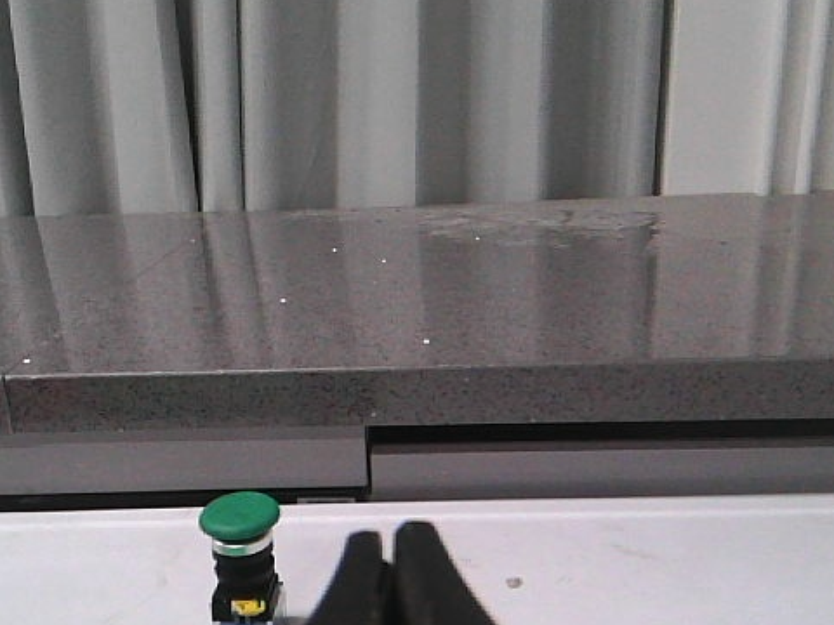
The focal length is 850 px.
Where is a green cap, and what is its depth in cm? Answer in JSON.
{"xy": [238, 516], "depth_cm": 41.0}
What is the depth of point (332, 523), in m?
0.551
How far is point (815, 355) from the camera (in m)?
0.523
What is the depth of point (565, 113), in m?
1.117
